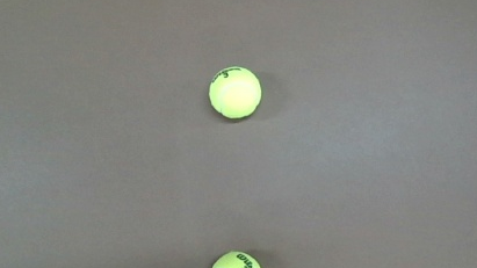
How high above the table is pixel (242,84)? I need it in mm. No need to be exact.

approximately 59 millimetres

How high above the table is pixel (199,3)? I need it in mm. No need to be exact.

approximately 0 millimetres

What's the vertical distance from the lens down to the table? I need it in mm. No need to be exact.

approximately 627 millimetres

